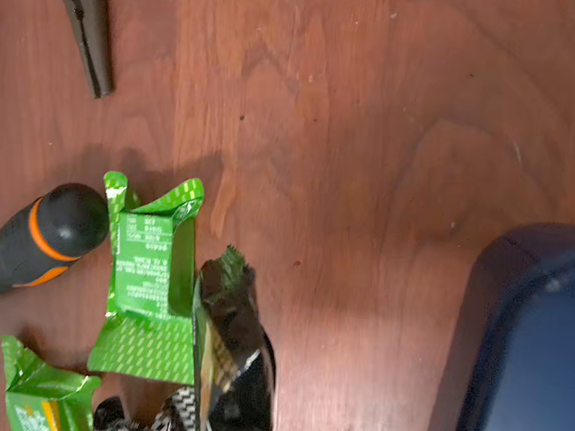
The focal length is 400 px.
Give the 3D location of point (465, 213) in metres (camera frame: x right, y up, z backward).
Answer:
(0.059, 0.000, -0.145)

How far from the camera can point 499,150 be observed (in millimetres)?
141

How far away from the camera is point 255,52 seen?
0.165 m

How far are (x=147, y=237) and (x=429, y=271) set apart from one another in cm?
11.3

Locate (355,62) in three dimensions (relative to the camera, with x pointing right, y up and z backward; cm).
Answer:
(2.3, 5.2, -15.4)

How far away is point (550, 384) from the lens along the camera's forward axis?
0.136 m

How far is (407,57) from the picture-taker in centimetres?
14.8

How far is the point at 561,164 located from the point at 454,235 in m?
0.035

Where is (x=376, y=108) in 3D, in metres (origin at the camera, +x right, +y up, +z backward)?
(0.031, 0.036, -0.152)

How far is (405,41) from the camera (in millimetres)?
148

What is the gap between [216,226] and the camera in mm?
176

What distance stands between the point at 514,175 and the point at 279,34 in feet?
0.315

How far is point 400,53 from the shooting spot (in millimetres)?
149

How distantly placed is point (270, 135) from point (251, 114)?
0.039ft

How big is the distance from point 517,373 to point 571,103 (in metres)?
0.081

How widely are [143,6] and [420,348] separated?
0.587 ft

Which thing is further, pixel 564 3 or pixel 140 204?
pixel 140 204

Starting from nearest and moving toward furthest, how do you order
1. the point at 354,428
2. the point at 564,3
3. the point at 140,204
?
the point at 564,3 < the point at 354,428 < the point at 140,204

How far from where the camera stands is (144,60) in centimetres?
18.2

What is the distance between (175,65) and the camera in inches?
6.98

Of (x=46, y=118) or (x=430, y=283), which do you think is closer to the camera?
(x=430, y=283)

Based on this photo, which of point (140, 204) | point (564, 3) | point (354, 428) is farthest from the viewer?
point (140, 204)

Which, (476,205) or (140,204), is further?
(140,204)
